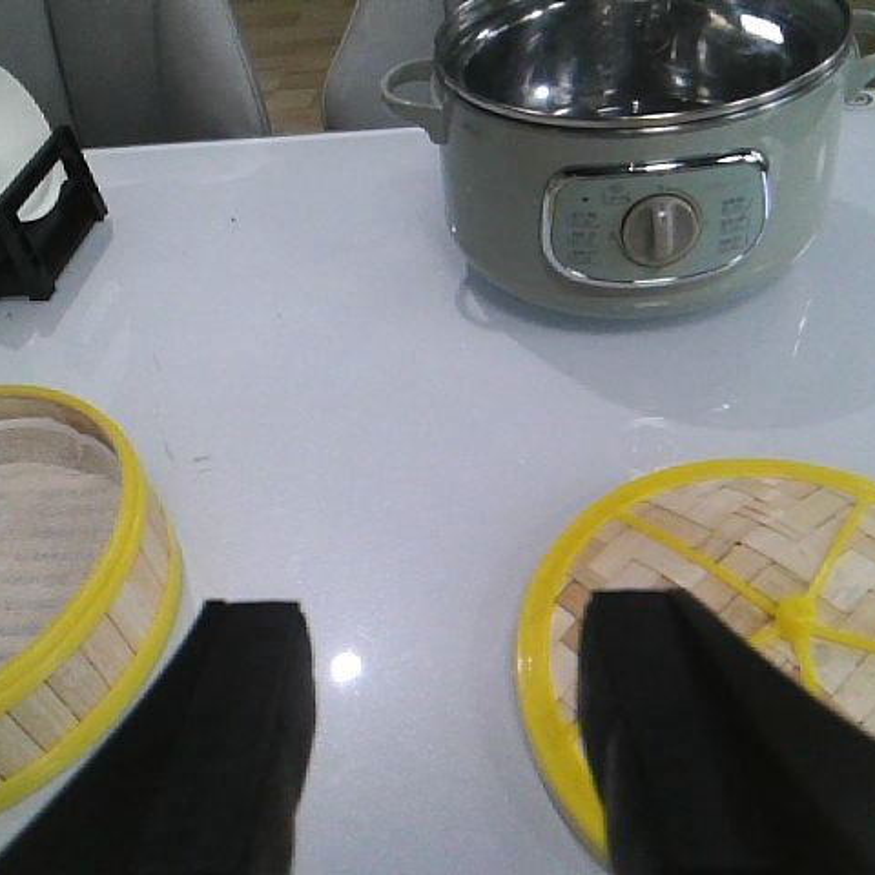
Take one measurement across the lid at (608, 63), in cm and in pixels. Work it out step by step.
Actual span ≈ 22.1 cm
Opposite edges: (438, 63), (839, 63)
Span in pixels = 839 - 438 = 401 px
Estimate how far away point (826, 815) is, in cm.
6.4
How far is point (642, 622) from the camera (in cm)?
9.9
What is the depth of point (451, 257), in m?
0.646
